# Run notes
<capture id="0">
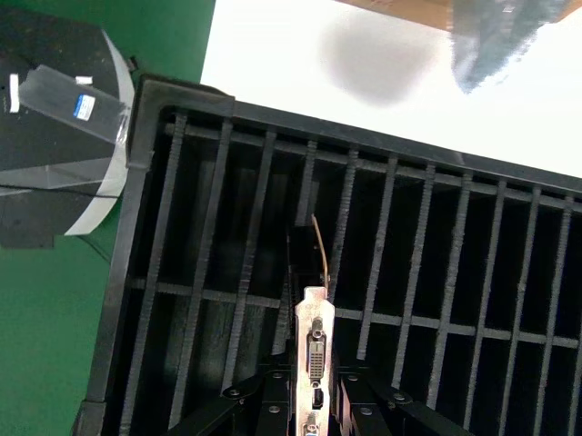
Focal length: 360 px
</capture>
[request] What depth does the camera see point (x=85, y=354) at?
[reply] Approximately 1.064 m
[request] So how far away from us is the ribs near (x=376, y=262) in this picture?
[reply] Approximately 0.335 m
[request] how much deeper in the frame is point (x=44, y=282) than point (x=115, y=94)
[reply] Approximately 0.200 m
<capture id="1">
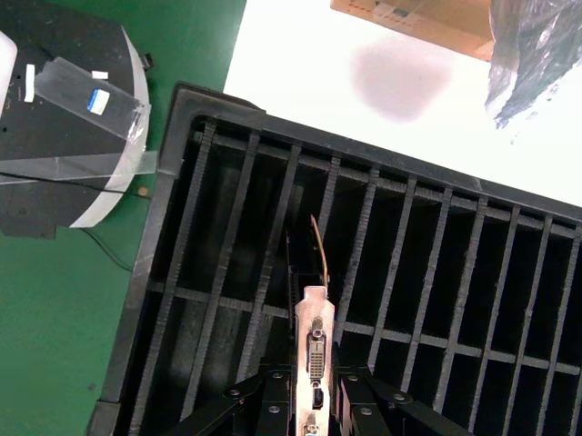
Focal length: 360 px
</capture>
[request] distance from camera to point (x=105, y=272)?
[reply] Approximately 1.070 m
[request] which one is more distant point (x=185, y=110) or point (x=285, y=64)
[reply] Point (x=285, y=64)
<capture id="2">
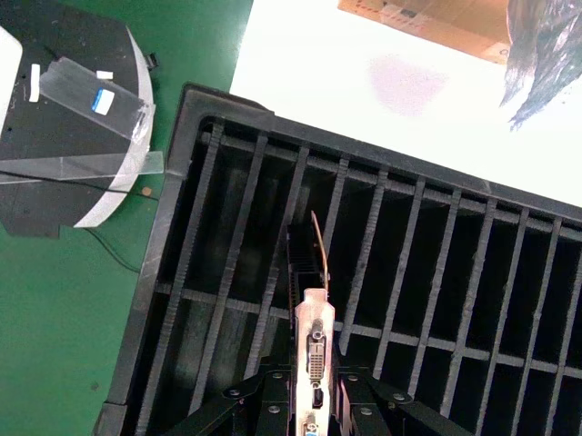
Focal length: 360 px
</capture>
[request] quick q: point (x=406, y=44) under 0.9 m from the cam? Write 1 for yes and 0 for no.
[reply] 1
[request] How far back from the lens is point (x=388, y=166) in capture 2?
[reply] Approximately 0.321 m
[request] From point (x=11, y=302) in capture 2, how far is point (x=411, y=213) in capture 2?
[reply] Approximately 1.188 m
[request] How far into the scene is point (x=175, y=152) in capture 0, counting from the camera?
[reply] Approximately 0.307 m
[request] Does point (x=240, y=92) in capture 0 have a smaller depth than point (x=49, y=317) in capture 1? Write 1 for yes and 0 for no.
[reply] 1
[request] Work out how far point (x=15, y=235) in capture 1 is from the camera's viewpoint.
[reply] Approximately 1.020 m
